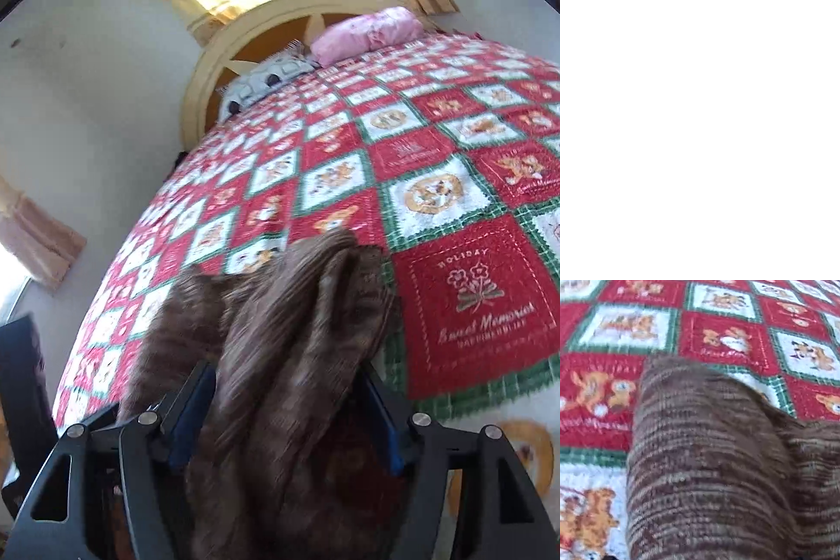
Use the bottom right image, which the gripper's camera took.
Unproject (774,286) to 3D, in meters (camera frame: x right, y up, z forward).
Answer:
(0.125, 0.238, 0.448)

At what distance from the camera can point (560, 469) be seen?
13.9cm

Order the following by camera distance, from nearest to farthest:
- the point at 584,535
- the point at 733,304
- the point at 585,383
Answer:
1. the point at 584,535
2. the point at 585,383
3. the point at 733,304

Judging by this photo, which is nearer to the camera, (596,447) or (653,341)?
(596,447)

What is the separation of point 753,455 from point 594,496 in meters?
0.08

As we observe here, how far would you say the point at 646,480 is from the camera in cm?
10.1

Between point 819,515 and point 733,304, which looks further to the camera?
point 733,304

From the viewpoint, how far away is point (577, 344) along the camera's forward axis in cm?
22.3

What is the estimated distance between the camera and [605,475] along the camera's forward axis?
142mm

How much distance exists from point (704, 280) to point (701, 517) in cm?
37.2

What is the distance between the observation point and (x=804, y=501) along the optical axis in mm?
123

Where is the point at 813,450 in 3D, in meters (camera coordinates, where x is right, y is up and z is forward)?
(0.058, -0.014, 0.138)

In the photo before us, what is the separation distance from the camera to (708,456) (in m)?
0.10

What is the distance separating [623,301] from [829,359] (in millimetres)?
228

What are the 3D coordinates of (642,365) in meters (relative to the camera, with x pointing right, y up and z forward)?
(-0.043, 0.043, 0.214)

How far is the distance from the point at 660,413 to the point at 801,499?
0.247 ft

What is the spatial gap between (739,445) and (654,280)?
12.43 inches

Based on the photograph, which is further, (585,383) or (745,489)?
(585,383)

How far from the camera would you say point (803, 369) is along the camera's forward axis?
25.9 centimetres

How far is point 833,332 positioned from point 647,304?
241 millimetres

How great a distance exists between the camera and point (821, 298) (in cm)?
47.6

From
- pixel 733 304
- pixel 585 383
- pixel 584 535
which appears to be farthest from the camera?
pixel 733 304

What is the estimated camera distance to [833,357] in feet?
0.96
